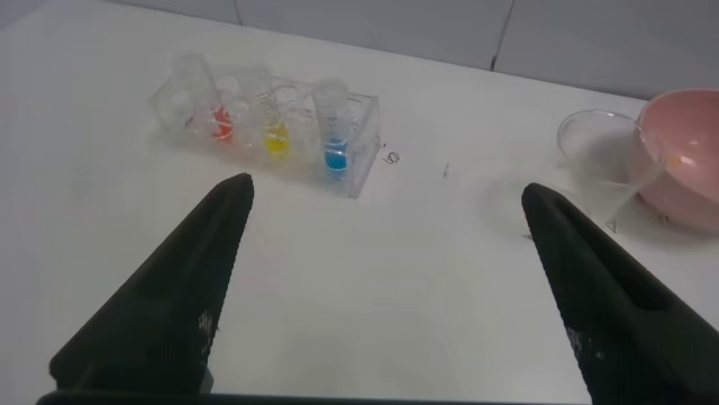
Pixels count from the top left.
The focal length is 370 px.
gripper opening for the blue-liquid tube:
2.7 centimeters
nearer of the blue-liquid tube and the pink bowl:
The blue-liquid tube
